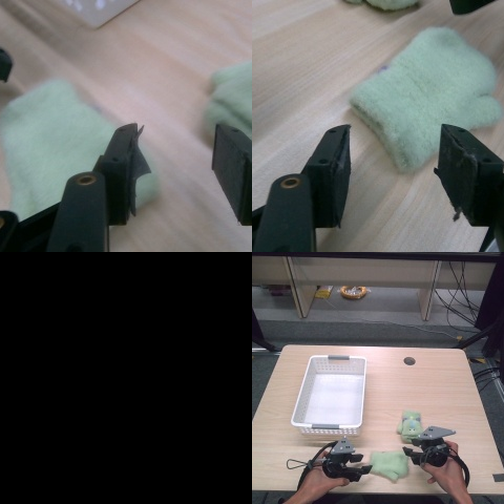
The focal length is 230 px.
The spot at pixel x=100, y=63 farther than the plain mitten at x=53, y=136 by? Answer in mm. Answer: 49
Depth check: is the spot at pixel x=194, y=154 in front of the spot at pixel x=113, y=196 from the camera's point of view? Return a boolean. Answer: False
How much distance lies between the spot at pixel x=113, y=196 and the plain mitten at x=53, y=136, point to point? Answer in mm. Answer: 91
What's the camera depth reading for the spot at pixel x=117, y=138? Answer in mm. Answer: 87
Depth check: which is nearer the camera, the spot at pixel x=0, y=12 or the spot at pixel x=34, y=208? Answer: spot at pixel x=34, y=208
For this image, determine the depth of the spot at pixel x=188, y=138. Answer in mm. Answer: 149
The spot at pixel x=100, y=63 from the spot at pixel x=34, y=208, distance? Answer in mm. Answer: 128
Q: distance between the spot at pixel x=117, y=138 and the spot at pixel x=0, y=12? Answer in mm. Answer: 254
